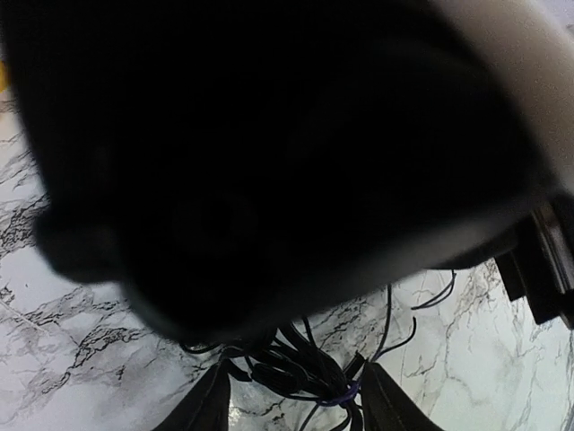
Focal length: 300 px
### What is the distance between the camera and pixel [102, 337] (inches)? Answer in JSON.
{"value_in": 5.1}

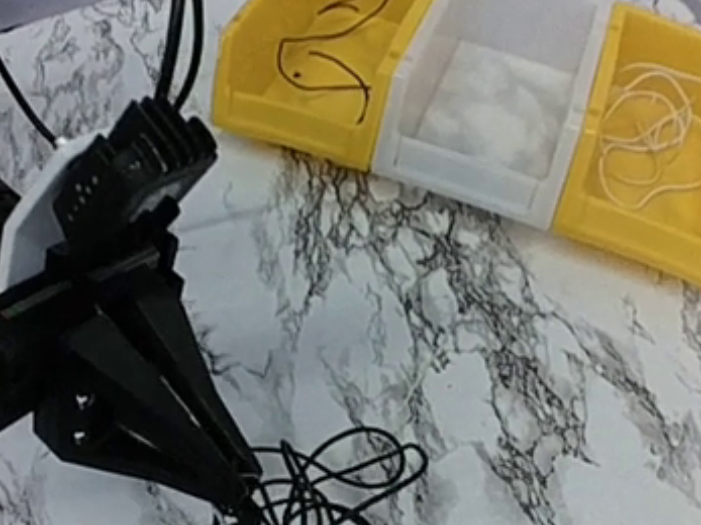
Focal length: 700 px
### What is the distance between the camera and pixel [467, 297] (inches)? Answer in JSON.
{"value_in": 17.0}

